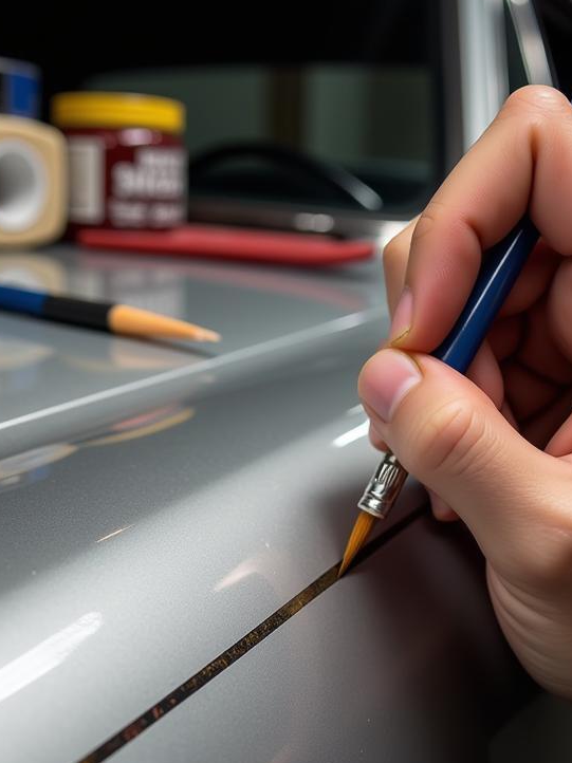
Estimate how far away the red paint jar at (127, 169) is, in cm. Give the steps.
Edge pixels: (118, 92), (118, 228)
Actual span ≈ 11.7 cm
Span in pixels = 228 - 92 = 136 px
Focal length ≈ 1180 px
Depth = focal length × actual span / span in pixels = 1180 × 11.7 / 136 = 101.5 cm
